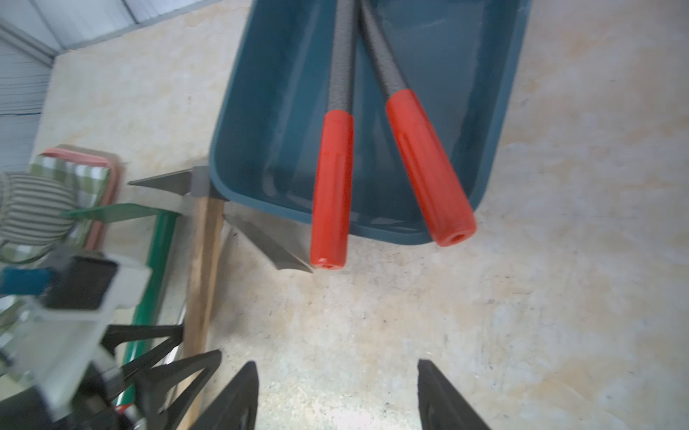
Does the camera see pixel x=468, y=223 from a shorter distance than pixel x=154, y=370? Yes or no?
Yes
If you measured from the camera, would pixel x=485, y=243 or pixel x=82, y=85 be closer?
Pixel x=485, y=243
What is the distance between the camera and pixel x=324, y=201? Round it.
17 centimetres
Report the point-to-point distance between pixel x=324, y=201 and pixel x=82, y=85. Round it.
64 centimetres
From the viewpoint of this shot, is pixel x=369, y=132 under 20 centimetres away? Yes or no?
No
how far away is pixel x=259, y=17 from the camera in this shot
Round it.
25 centimetres
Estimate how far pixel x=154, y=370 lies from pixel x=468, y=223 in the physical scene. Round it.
24 centimetres
